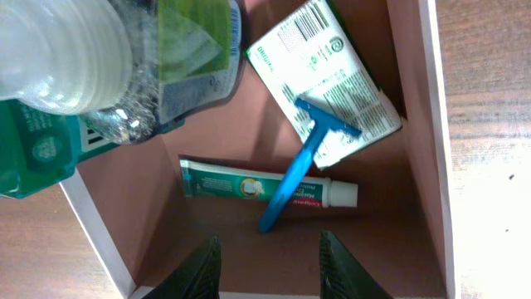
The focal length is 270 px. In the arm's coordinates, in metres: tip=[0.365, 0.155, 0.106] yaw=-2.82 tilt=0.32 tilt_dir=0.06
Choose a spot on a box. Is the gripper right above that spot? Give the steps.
Box: at (146, 224)
Spot straight below the gripper: (302, 163)
Error right in the picture: about -0.113 m
Error up in the picture: about -0.059 m
Picture right, in the arm's axes = (cos(yaw), sin(yaw)) = (cos(-2.82), sin(-2.82)) = (-0.949, -0.316)
Picture up, in the arm's axes = (-sin(yaw), cos(yaw)) = (0.316, -0.949)
Move = error right * picture right + error up * picture up = -0.113 * (-0.949, -0.316) + (-0.059) * (0.316, -0.949) = (0.089, 0.092) m
Target = tip + move = (0.365, 0.155) + (0.089, 0.092) = (0.454, 0.247) m
Length of the move = sqrt(0.089^2 + 0.092^2) = 0.128 m
Lined up (within 0.02 m)? 0.128 >= 0.02, so no
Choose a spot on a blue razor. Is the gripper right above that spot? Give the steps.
Blue razor: at (327, 121)
Spot straight below the gripper: (302, 163)
Error right in the picture: about 0.013 m
Error up in the picture: about 0.027 m
Picture right, in the arm's axes = (cos(yaw), sin(yaw)) = (cos(-2.82), sin(-2.82)) = (-0.949, -0.316)
Picture up, in the arm's axes = (-sin(yaw), cos(yaw)) = (0.316, -0.949)
Move = error right * picture right + error up * picture up = 0.013 * (-0.949, -0.316) + 0.027 * (0.316, -0.949) = (-0.004, -0.030) m
Target = tip + move = (0.365, 0.155) + (-0.004, -0.030) = (0.361, 0.125) m
Length of the move = sqrt((-0.004)^2 + (-0.030)^2) = 0.030 m
Lined up (within 0.02 m)? 0.030 >= 0.02, so no
